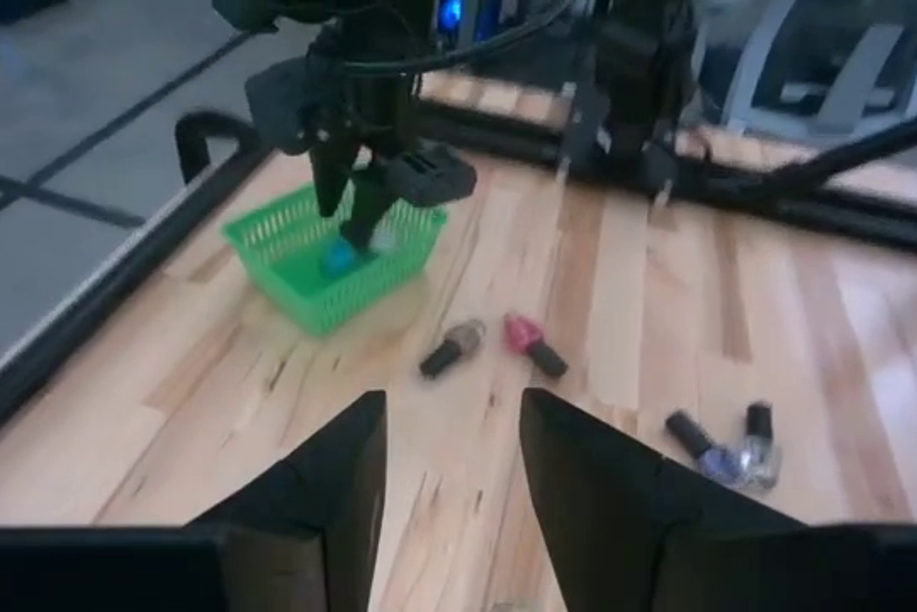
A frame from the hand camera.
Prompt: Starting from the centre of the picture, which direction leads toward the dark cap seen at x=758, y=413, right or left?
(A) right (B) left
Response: A

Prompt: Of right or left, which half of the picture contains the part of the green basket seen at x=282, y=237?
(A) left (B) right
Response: A

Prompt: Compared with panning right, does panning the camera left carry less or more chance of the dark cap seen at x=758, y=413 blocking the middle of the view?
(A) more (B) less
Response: B

